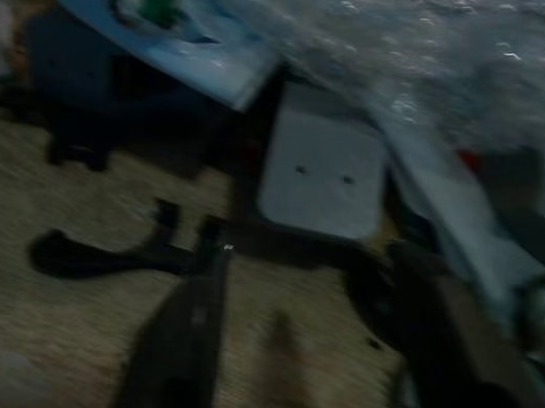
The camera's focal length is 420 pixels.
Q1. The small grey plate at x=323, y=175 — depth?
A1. about 7.0 inches

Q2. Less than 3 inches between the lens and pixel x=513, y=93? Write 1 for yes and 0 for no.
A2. 0

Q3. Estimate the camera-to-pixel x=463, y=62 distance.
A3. about 6.6 inches

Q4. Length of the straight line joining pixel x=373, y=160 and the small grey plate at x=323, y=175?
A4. about 0.9 inches

